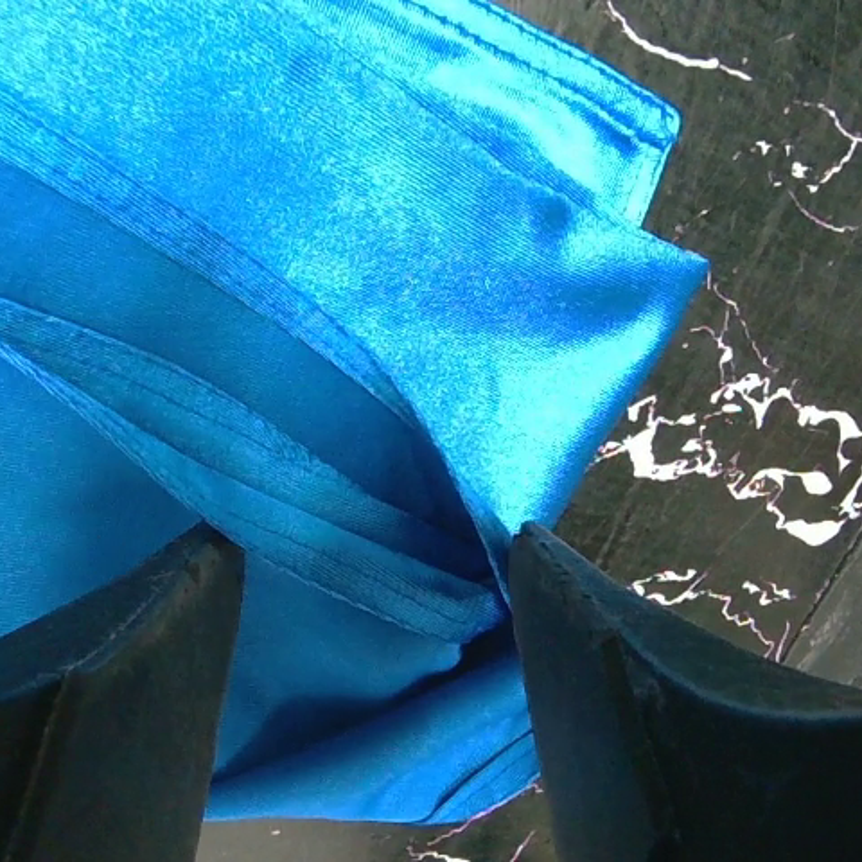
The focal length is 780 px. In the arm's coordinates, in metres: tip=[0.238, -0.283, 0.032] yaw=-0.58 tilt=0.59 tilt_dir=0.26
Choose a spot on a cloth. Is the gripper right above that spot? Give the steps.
Cloth: at (126, 268)
Spot straight below the gripper: (367, 524)
Gap right in the image ~ -0.038 m
Gap up in the image ~ 0.052 m
Image right, in the arm's axes = (cos(yaw), sin(yaw)) = (cos(-0.58), sin(-0.58)) = (0.836, -0.548)
Image up, in the arm's axes = (-sin(yaw), cos(yaw)) = (0.548, 0.836)
Move = gap right * image right + gap up * image up = -0.038 * (0.836, -0.548) + 0.052 * (0.548, 0.836) = (-0.003, 0.064) m
New position = tip + move = (0.238, -0.283) + (-0.003, 0.064) = (0.235, -0.219) m
Length of the move = sqrt((-0.003)**2 + 0.064**2) = 0.064 m
Lined up (within 0.02 m)? 0.064 >= 0.02, so no
